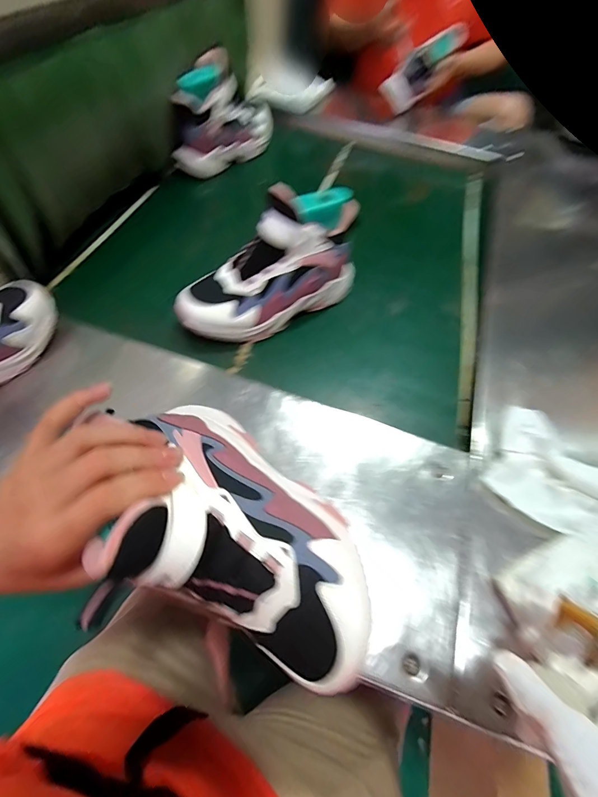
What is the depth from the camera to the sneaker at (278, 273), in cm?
49.3
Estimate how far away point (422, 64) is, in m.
0.820
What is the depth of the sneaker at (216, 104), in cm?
71.7
